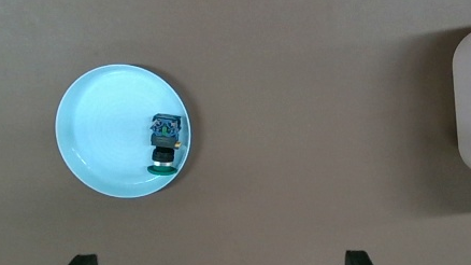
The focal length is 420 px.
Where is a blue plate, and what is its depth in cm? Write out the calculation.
Pixel: (108, 108)
Endpoints: (56, 131), (190, 131)
Apparent size = 190 - 56 = 134 px
Physical size ~ 18.4 cm
Depth = focal length * physical size / apparent size = 420 * 18.4 / 134 = 57.7 cm
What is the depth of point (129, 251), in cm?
60.8
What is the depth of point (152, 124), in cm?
55.0
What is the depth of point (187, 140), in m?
0.56
